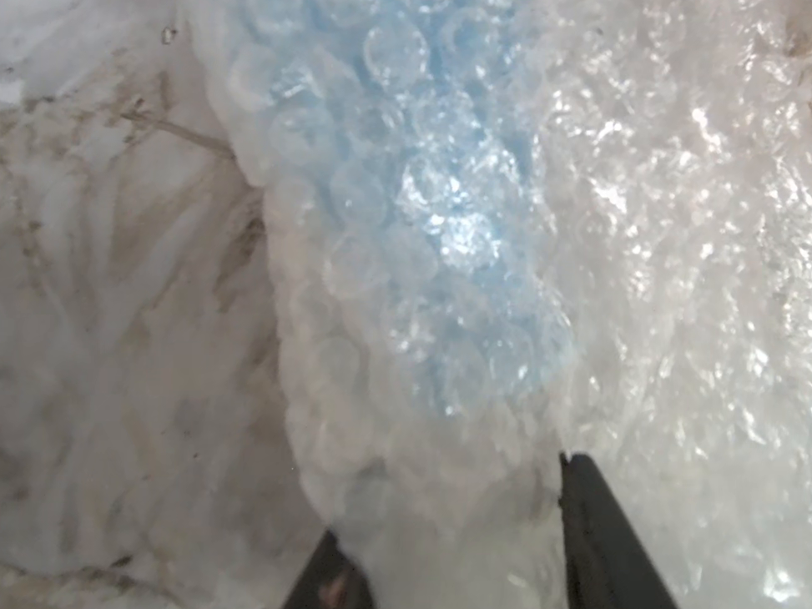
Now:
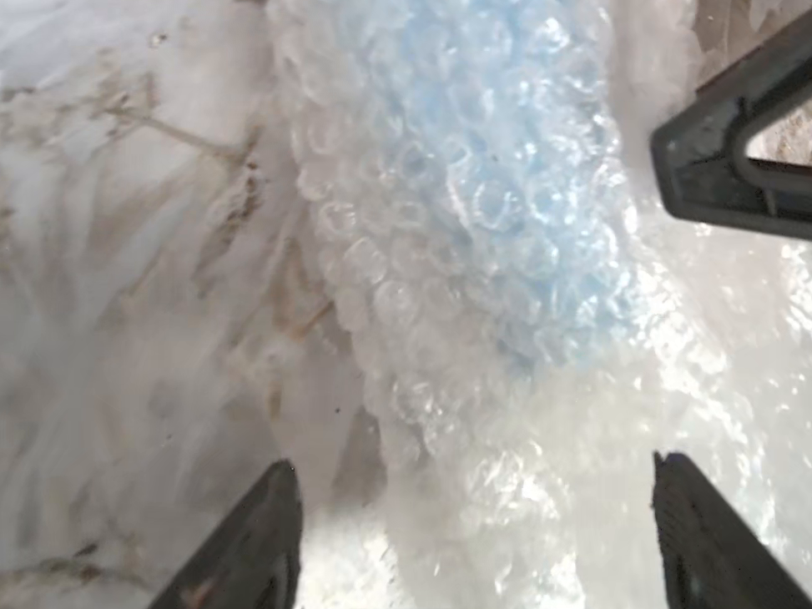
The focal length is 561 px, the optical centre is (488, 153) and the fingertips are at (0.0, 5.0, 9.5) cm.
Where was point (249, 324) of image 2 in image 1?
[272, 342]
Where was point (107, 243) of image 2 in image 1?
[128, 255]
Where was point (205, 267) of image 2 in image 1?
[226, 279]
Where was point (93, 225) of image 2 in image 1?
[114, 237]
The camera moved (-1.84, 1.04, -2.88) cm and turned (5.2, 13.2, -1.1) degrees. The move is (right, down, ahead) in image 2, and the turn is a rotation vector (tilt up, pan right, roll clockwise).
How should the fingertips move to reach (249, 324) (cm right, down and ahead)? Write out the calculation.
Match in image 1: (272, 342)
Lens distortion: small
With the camera's turn undone = (272, 342) rotated by (-5.2, -13.2, 1.1) degrees = (88, 424)
Disparity in x = 88 - 249 = -161 px
Pixels from centre = 88 - 488 = -400 px
Depth = (focal length · move right - pixels from centre · move ahead) / disparity = (561 · (-1.84) - (-400) · (-2.88)) / (-161) = (-1032.24 - 1152) / (-161) = -2184.24 / (-161) = 13.6 cm
Right of the camera ≈ -5.7 cm
Down from the camera ≈ 3.9 cm
From the fingertips = (right, down, depth) - fingertips = (-5.7, 3.9, 13.6) - (0.0, 5.0, 9.5) = (-5.7, -1.1, 4.1) cm
Between the fingers? no
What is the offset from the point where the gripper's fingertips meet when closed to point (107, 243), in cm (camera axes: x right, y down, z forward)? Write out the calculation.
Match in image 1: (128, 255)
Lens distortion: small
With the camera's turn undone = (128, 255) rotated by (-5.2, -13.2, 1.1) degrees = (-106, 327)
Disparity in x = -106 - 107 = -213 px
Pixels from centre = -106 - 488 = -594 px
Depth = (focal length · move right - pixels from centre · move ahead) / disparity = (561 · (-1.84) - (-594) · (-2.88)) / (-213) = (-1032.24 - 1710.72) / (-213) = -2742.96 / (-213) = 12.9 cm
Right of the camera ≈ -8.8 cm
Down from the camera ≈ 1.9 cm
From the fingertips = (right, down, depth) - fingertips = (-8.8, 1.9, 12.9) - (0.0, 5.0, 9.5) = (-8.8, -3.1, 3.4) cm
Between the fingers? no
